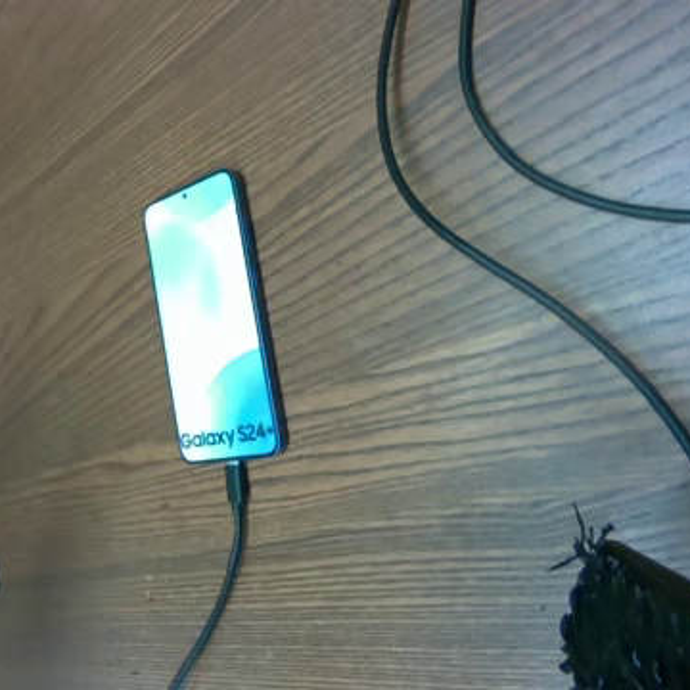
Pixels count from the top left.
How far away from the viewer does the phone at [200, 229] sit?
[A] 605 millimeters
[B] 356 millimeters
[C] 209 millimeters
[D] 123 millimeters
[B] 356 millimeters
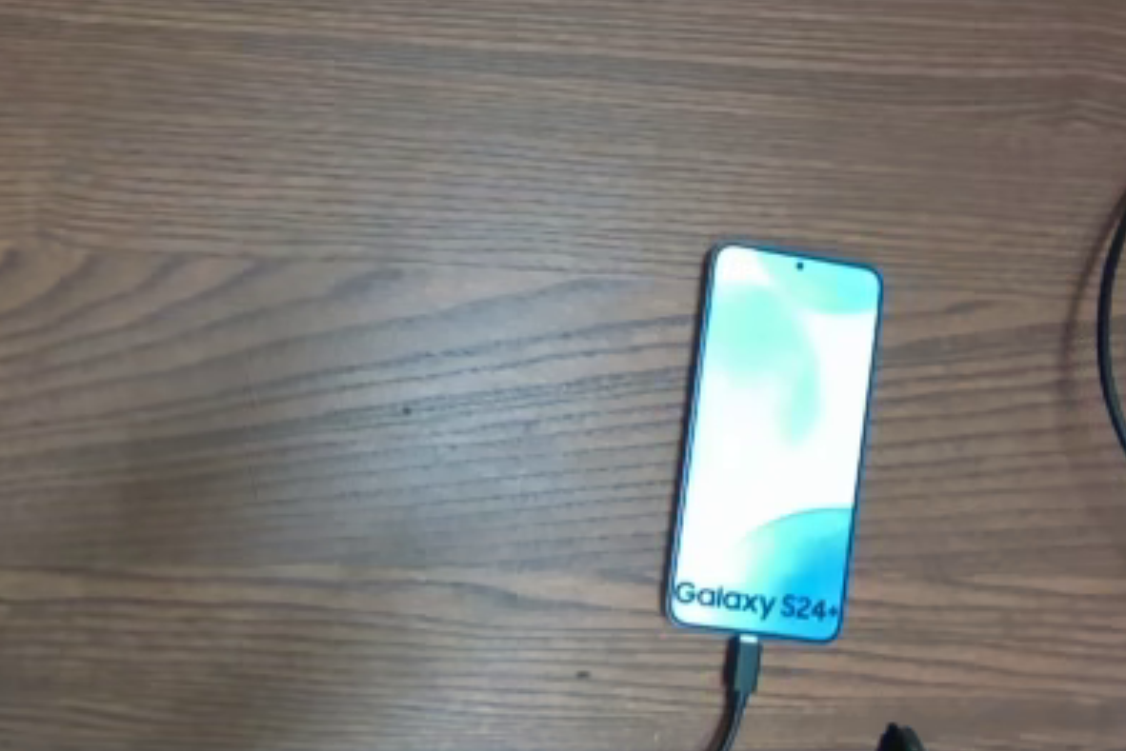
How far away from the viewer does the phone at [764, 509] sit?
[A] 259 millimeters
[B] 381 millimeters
[B] 381 millimeters
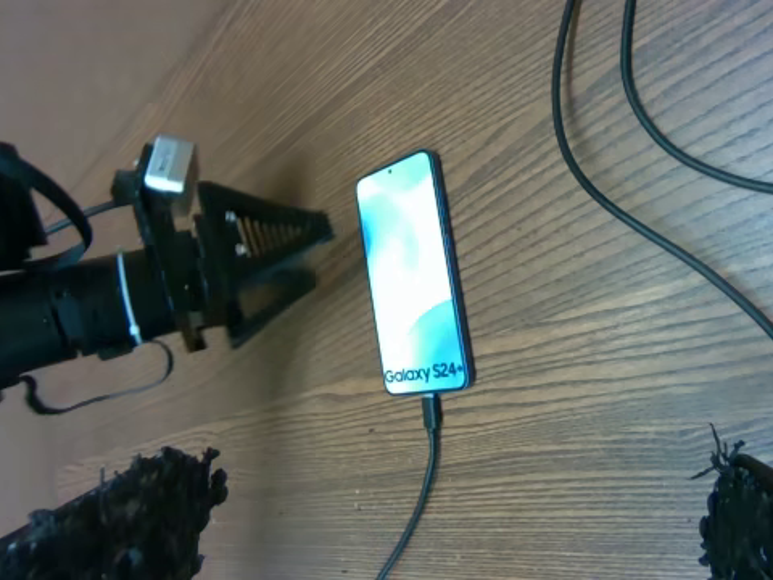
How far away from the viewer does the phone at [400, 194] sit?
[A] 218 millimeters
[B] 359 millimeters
[B] 359 millimeters
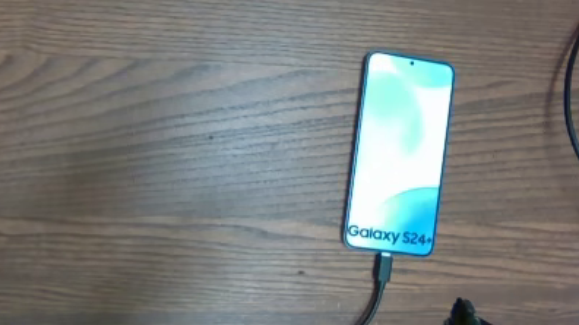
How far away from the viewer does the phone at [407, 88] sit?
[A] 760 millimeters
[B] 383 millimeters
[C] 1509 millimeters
[B] 383 millimeters
